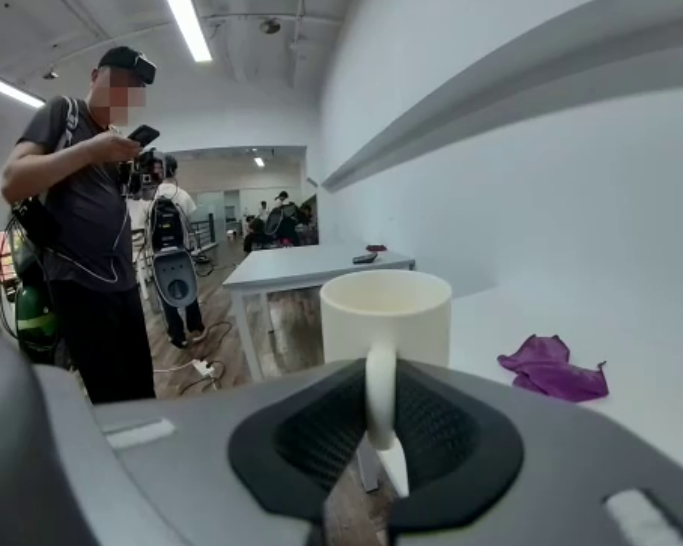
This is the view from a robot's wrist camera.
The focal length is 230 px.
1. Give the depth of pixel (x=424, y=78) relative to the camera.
0.64 m.
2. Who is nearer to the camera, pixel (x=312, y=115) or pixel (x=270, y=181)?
Pixel (x=312, y=115).
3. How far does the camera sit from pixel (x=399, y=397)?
0.10 m.
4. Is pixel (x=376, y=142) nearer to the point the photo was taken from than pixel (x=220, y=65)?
Yes.
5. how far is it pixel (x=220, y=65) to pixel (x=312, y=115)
1.60 m.
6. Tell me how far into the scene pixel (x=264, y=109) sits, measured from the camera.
2.95 m.
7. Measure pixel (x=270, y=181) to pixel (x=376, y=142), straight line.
3.85 m.
